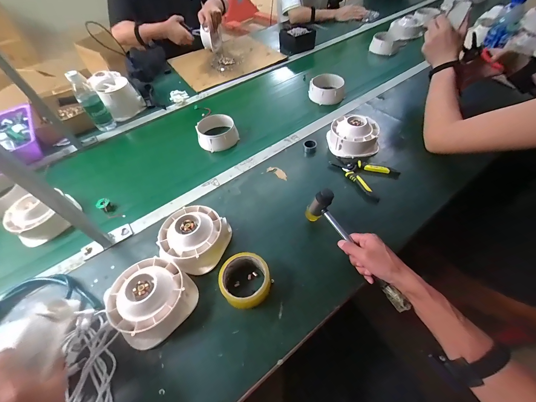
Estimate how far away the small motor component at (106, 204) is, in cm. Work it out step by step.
Opposite edges: (97, 200), (114, 210)
Real size across the line of sight ≈ 5.0 cm
Size in the image = sqrt((114 - 97)^2 + (210 - 200)^2) = 20 px
Focal length ≈ 240 px
Distance from the camera = focal length * real size / size in the image = 240 * 5.0 / 20 = 60.0 cm
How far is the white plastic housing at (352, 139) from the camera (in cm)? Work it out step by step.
Opposite edges: (326, 136), (378, 136)
Real size across the line of sight ≈ 14.6 cm
Size in the image = 378 - 326 = 52 px
Distance from the camera = focal length * real size / size in the image = 240 * 14.6 / 52 = 67.4 cm
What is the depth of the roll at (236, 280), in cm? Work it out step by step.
Opposite edges: (245, 251), (245, 308)
Real size across the line of sight ≈ 10.8 cm
Size in the image = 308 - 251 = 57 px
Distance from the camera = focal length * real size / size in the image = 240 * 10.8 / 57 = 45.5 cm
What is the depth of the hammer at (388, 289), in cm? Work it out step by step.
Opposite edges: (317, 192), (402, 312)
Real size across the line of sight ≈ 28.3 cm
Size in the image = sqrt((402 - 317)^2 + (312 - 192)^2) = 147 px
Distance from the camera = focal length * real size / size in the image = 240 * 28.3 / 147 = 46.2 cm
